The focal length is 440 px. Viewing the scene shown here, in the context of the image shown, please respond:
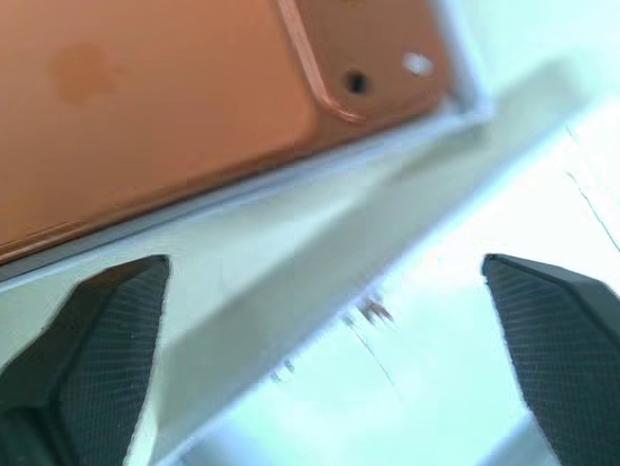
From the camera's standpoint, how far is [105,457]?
6.5 cm

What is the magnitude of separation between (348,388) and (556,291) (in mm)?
87

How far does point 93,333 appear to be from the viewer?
0.063m

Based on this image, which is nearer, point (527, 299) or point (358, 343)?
point (527, 299)

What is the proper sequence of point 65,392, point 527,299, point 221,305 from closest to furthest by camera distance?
1. point 65,392
2. point 527,299
3. point 221,305

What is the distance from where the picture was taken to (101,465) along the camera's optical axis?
0.064 m

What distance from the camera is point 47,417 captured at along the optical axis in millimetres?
54

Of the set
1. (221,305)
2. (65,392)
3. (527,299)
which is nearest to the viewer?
(65,392)

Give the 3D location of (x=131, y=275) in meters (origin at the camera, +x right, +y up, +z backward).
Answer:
(-0.033, -0.008, -0.081)

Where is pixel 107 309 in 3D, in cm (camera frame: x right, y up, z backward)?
(-3.2, -1.2, -6.8)

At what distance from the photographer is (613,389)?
0.066 meters

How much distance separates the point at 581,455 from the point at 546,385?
0.46 inches

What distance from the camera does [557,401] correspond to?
0.255 feet

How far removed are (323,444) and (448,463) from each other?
0.150ft

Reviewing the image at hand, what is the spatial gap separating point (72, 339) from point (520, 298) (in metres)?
0.081

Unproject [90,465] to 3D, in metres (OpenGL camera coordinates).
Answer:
(-0.032, -0.033, -0.061)

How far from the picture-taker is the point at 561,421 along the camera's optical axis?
7.7 centimetres

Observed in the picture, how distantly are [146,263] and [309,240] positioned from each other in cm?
6.4

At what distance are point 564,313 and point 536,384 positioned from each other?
0.058 ft

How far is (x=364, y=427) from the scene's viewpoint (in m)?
0.150

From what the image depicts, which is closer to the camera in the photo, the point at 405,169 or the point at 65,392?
the point at 65,392

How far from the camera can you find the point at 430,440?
6.06 inches

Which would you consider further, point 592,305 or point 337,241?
point 337,241
